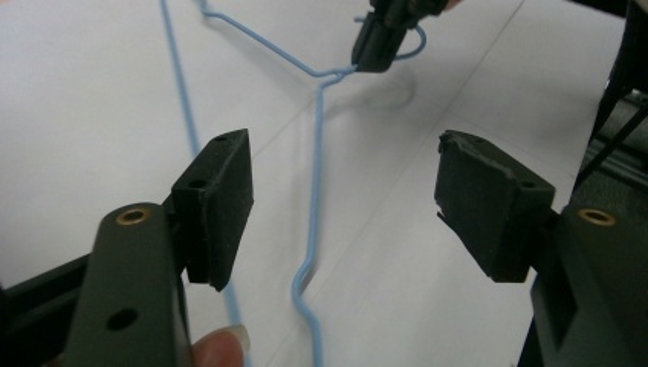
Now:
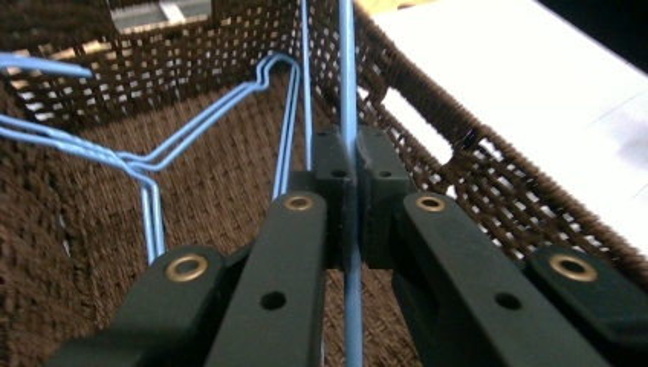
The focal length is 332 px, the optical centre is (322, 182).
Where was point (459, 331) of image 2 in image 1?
on the gripper
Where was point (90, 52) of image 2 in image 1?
out of view
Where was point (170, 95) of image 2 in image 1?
out of view
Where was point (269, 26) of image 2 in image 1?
out of view
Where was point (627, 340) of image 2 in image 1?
on the gripper
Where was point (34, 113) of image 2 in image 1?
out of view
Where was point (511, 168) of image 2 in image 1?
out of view
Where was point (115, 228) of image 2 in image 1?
out of view
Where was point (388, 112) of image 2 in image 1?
out of view
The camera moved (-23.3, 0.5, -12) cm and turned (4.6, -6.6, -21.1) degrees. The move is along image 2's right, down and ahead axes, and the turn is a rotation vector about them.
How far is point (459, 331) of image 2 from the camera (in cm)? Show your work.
Same point in image 1: it moves with the camera, so can't triangulate
Depth by eye ~ 5.5 cm
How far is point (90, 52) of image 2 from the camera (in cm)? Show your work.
Same point in image 1: out of view, so can't triangulate
Depth by eye ~ 25.8 cm
